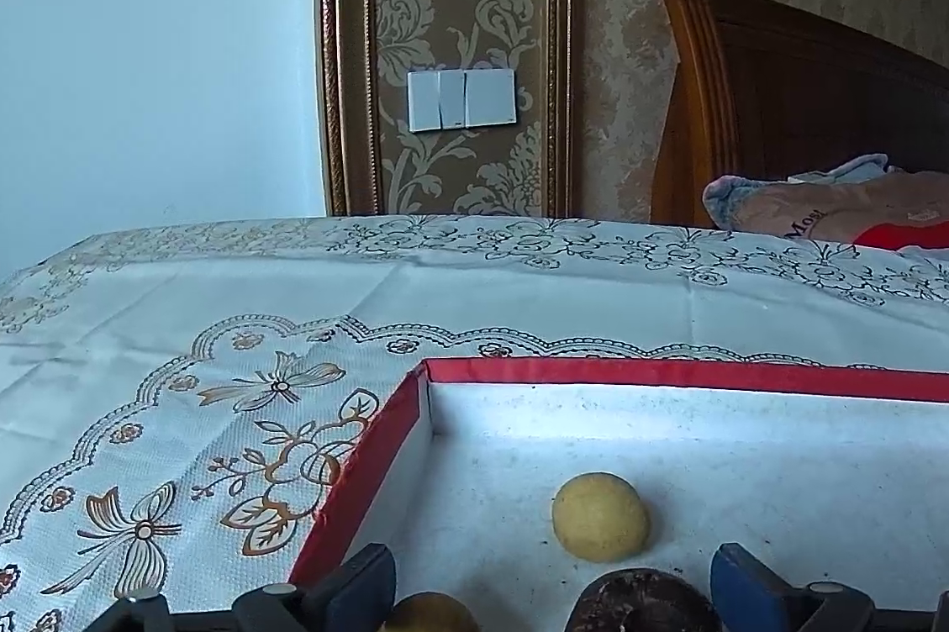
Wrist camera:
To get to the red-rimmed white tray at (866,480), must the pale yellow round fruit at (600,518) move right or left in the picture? right
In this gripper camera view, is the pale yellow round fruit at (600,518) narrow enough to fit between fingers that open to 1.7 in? Yep.
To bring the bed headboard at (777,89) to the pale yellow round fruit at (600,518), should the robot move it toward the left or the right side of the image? left
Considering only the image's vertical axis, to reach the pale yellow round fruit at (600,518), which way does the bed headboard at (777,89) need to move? down
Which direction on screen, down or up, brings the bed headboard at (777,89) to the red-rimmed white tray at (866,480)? down
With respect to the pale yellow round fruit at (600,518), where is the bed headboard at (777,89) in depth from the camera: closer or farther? farther
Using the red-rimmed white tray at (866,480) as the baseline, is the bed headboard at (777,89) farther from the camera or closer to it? farther
